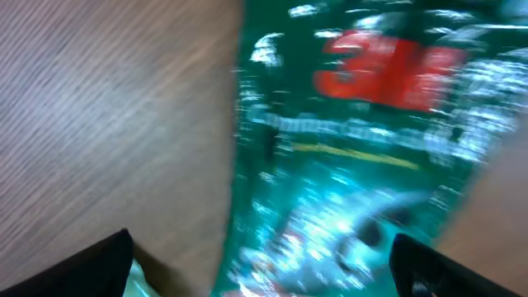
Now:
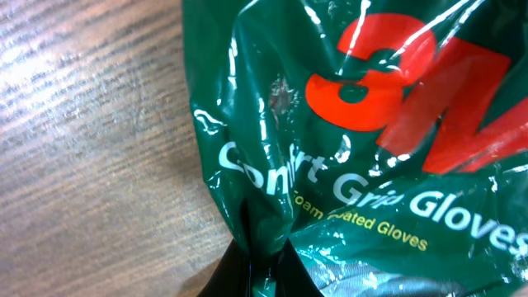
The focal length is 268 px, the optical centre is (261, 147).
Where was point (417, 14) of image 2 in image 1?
[328, 26]
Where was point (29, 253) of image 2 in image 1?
[151, 205]
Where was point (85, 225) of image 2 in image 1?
[177, 183]
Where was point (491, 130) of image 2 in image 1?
[400, 80]
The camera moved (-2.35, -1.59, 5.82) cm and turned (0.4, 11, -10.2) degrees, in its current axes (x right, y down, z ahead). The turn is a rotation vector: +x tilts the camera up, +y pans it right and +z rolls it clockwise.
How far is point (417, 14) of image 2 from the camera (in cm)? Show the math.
In image 1: (328, 26)
Lens distortion: small
Corrected for the turn = (328, 26) rotated by (-0.4, -11, 10.2) degrees = (295, 41)
Parallax in x = 295 - 417 = -122 px
Pixels from centre = 295 - 261 = 34 px
Depth = (focal length * move right - pixels from centre * move ahead) / parallax = (268 * (-2.35) - 34 * 5.82) / (-122) = (-629.8 - 197.88) / (-122) = -827.68 / (-122) = 6.8 cm
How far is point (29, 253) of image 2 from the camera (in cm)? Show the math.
In image 1: (151, 205)
Lens distortion: small
Corrected for the turn = (151, 205) rotated by (-0.4, -11, 10.2) degrees = (75, 186)
Parallax in y = 186 - 253 = -67 px
Pixels from centre = 186 - 147 = 39 px
Depth = (focal length * move down - pixels from centre * move ahead) / parallax = (268 * (-1.59) - 39 * 5.82) / (-67) = (-426.12 - 226.98) / (-67) = -653.1 / (-67) = 9.7 cm
